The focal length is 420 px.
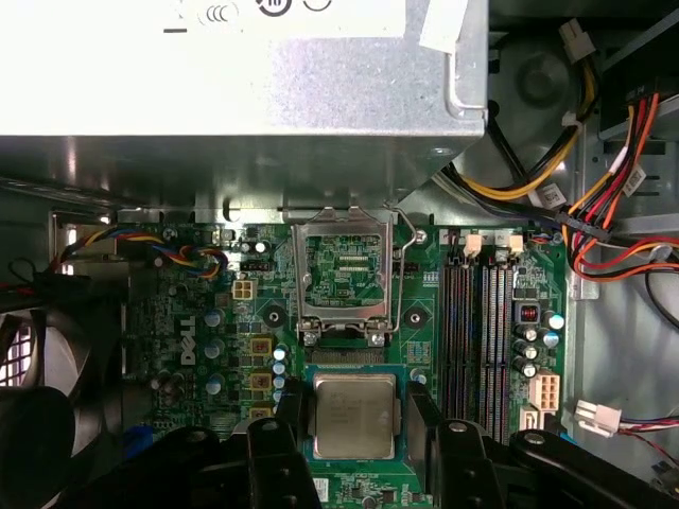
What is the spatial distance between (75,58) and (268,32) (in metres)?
0.038

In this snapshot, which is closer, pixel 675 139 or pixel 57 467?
pixel 57 467

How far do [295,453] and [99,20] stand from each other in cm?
9.8

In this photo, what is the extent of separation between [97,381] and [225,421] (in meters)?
0.078

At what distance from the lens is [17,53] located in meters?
0.081

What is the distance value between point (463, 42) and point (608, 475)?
95mm

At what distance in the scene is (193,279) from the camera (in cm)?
22.6

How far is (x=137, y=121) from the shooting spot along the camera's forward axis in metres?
0.082

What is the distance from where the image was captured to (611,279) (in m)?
0.211

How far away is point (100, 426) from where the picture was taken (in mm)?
172

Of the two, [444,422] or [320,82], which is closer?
[320,82]

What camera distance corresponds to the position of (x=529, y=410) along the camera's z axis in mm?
218

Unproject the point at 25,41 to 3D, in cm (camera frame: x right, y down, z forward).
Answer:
(-6.1, -4.3, 8.1)

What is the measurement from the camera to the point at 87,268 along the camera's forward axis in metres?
0.195

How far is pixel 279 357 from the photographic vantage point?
219 mm

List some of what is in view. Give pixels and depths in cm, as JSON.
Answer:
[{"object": "motherboard", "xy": [213, 351], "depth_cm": 21.9}, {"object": "cpu", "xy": [355, 417], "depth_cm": 15.4}]

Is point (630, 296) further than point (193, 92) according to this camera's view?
Yes

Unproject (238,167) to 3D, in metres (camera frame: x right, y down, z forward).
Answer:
(-0.027, -0.026, 0.115)
